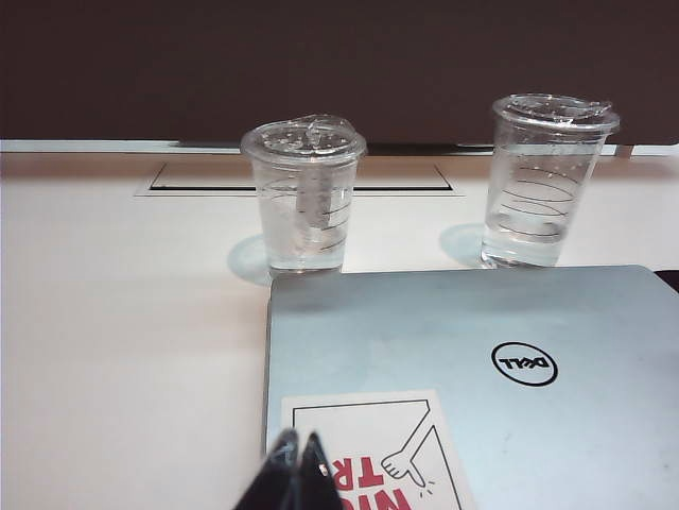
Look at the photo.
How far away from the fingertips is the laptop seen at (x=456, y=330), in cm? ~26.0 cm.
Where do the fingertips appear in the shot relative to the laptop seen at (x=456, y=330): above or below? Below.
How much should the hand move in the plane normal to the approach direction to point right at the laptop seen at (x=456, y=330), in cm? 8.4 cm to the right, 13.2 cm down.
